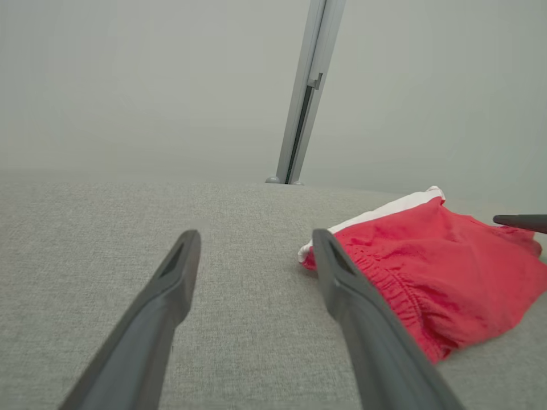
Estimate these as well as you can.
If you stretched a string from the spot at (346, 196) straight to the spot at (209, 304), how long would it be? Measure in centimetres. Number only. 28.8
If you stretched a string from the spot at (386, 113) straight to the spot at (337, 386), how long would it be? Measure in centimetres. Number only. 66.7
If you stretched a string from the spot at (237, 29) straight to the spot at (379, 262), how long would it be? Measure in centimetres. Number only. 56.2
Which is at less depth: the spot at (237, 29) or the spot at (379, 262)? spot at (379, 262)
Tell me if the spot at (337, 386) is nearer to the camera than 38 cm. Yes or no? Yes.
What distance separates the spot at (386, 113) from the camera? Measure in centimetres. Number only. 69.4
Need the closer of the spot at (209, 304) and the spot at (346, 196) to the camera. spot at (209, 304)
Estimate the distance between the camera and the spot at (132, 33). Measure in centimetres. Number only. 54.5
